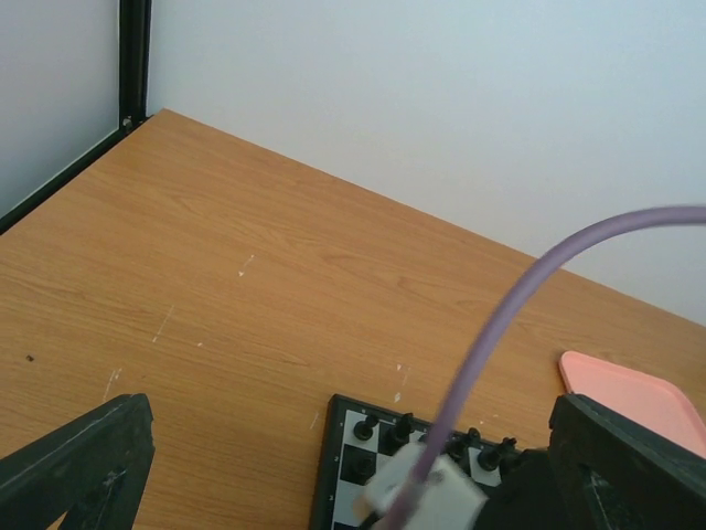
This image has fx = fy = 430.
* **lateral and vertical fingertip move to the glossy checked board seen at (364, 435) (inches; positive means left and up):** -0.5, -8.8
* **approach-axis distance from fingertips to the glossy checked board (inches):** 8.3
